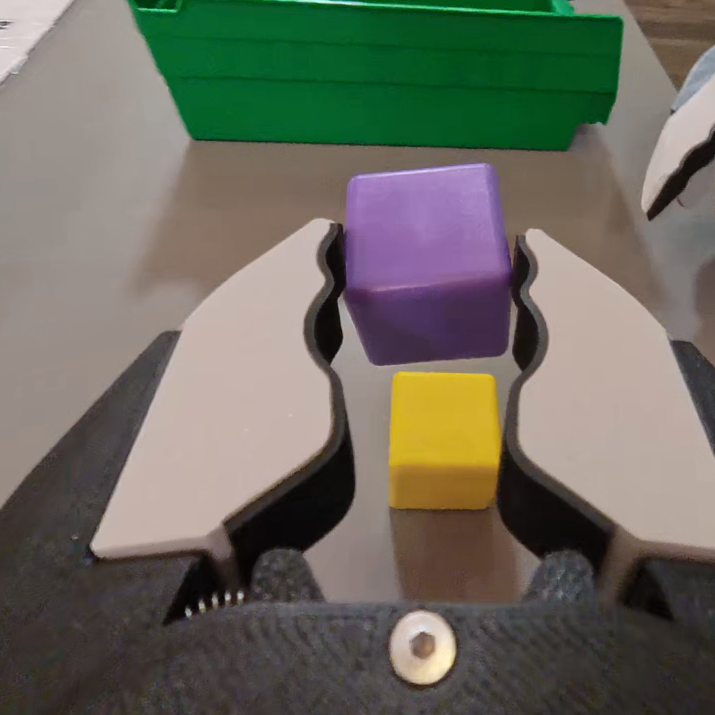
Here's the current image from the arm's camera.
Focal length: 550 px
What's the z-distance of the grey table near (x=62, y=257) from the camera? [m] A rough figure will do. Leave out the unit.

0.32

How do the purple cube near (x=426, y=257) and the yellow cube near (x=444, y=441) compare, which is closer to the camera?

purple cube

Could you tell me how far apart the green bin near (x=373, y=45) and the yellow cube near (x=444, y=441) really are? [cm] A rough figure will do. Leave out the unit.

23

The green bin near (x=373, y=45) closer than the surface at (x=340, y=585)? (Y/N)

N

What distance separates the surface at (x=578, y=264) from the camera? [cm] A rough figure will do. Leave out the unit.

10

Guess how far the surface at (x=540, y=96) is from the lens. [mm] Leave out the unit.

319

